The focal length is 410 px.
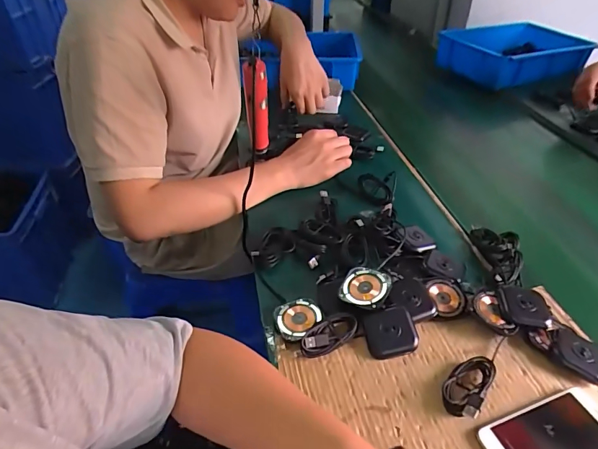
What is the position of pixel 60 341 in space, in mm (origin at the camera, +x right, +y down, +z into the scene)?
(-164, 81, 281)

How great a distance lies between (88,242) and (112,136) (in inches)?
40.01

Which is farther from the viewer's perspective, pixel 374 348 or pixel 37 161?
pixel 37 161

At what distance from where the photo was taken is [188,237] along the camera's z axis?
826 mm

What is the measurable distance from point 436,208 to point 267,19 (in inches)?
28.59

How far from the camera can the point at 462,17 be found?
5.609 feet

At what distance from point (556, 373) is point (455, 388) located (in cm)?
11.8

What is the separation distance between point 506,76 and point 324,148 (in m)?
0.70

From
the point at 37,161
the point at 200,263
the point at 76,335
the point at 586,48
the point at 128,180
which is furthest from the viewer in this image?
the point at 37,161

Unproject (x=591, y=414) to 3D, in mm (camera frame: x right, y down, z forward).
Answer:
(295, 191, 409)

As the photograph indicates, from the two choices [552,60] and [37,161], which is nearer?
[552,60]

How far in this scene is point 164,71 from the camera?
0.72 metres

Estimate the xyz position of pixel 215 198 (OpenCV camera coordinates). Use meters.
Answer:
(-0.141, -0.044, 0.687)

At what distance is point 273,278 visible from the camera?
0.59 m

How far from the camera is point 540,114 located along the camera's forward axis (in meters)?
1.02

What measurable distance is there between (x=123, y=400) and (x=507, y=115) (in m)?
1.06

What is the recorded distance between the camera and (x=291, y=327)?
20.10 inches

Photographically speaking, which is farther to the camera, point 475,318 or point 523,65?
point 523,65

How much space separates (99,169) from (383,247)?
1.492 ft

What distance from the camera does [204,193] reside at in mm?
680

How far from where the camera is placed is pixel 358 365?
47.3cm

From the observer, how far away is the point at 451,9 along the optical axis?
172.4 centimetres

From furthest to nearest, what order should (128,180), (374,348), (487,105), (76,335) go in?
1. (487,105)
2. (128,180)
3. (374,348)
4. (76,335)
